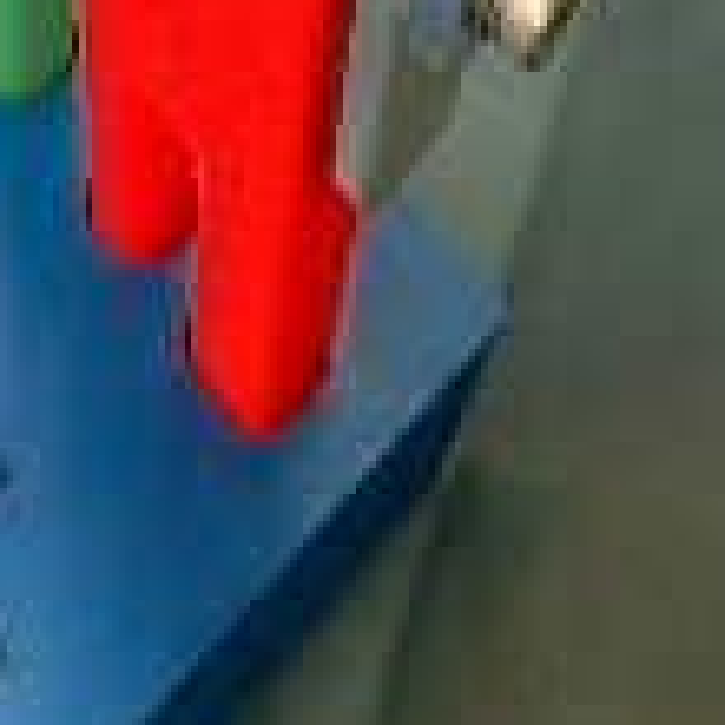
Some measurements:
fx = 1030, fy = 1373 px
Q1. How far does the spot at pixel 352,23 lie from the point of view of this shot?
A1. 11 centimeters

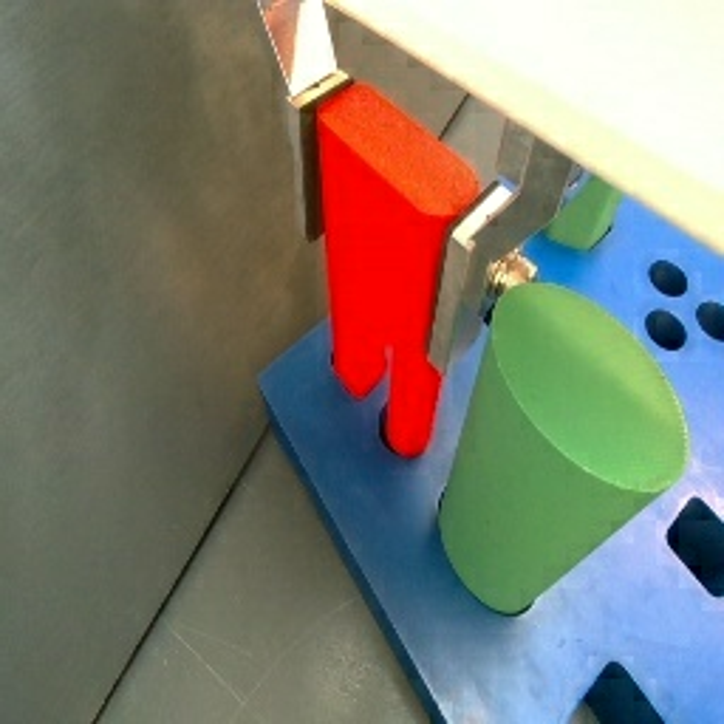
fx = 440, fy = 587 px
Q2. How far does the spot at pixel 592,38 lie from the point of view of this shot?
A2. 7 centimeters

